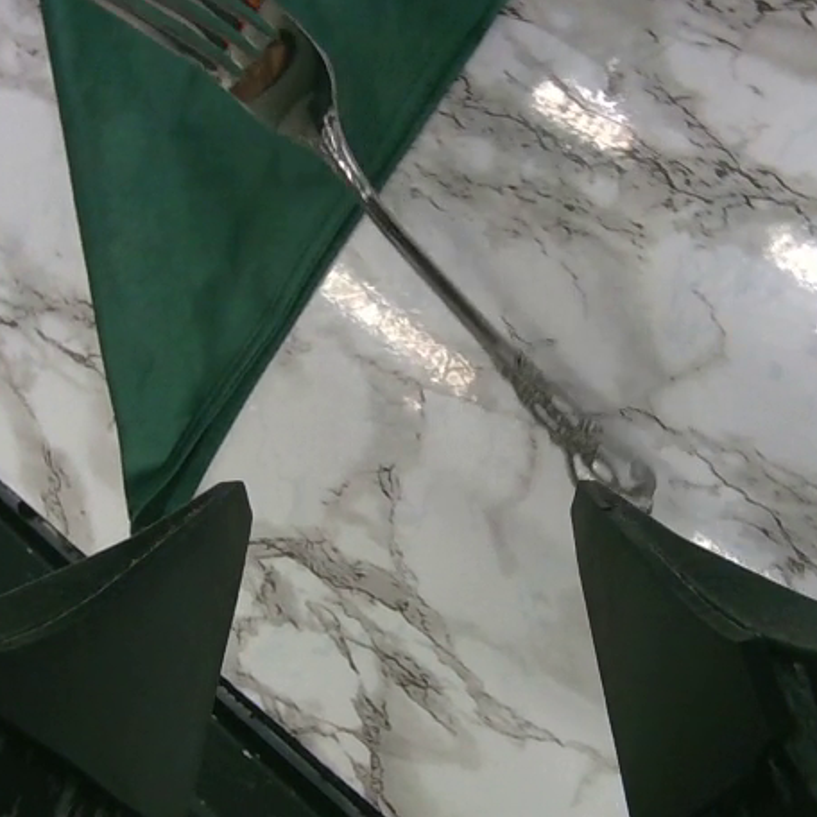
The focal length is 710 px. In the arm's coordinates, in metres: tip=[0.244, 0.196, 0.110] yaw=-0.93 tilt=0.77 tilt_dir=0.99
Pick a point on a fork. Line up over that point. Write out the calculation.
Fork: at (206, 17)
Where the gripper would land: (508, 419)
Offset right in the image ≈ -0.043 m
Offset up in the image ≈ 0.101 m
Image right, in the arm's axes = (cos(yaw), sin(yaw)) = (cos(-0.93), sin(-0.93)) = (0.598, -0.802)
Image up, in the arm's axes = (-sin(yaw), cos(yaw)) = (0.802, 0.598)
Move = offset right * image right + offset up * image up = -0.043 * (0.598, -0.802) + 0.101 * (0.802, 0.598) = (0.055, 0.095) m
New position = tip + move = (0.244, 0.196) + (0.055, 0.095) = (0.299, 0.291) m
Length of the move = sqrt(0.055^2 + 0.095^2) = 0.110 m
Lined up before moving (within 0.02 m)? 0.110 >= 0.02, so no
